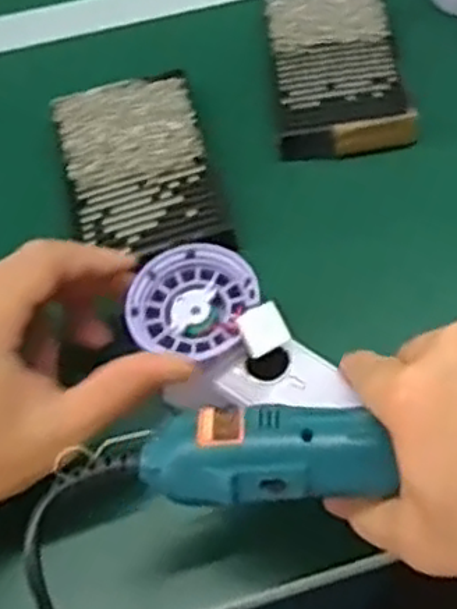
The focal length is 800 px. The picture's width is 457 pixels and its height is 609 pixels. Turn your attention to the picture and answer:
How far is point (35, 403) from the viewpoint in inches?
14.92

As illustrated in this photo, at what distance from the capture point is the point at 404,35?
1.710ft

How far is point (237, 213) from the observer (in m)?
0.554

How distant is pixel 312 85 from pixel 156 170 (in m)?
0.116

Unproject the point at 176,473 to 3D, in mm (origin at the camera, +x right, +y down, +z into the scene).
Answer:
(-18, 63, 339)

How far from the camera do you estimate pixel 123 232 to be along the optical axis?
0.490m

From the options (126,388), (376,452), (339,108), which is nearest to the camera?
(376,452)

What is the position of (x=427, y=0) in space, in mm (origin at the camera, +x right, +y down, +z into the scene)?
(139, -214, 532)

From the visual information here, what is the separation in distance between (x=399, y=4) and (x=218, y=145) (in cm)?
16.3

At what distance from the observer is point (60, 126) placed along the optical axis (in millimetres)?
525

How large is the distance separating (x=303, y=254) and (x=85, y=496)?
22.1 cm

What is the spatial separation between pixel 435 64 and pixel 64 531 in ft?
1.139

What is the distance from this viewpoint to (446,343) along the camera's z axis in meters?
0.306

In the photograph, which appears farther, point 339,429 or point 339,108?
point 339,108

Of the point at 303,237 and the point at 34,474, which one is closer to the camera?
the point at 34,474

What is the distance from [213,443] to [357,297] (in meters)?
0.267

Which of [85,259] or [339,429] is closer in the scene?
[339,429]

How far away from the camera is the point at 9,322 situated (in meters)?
0.379

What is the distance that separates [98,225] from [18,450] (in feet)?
0.515

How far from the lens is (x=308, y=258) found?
565mm

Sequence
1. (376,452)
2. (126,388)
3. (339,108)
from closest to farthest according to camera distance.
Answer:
(376,452) → (126,388) → (339,108)

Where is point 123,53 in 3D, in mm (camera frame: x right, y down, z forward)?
(-82, -192, 613)

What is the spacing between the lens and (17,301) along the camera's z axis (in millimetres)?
381
